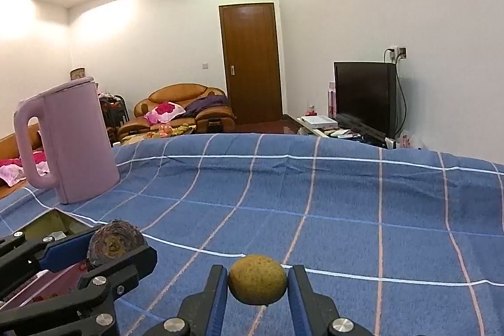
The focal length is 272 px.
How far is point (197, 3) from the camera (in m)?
3.332
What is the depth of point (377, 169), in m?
0.318
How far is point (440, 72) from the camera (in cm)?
100.1
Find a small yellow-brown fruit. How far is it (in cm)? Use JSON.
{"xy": [257, 280], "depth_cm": 11.4}
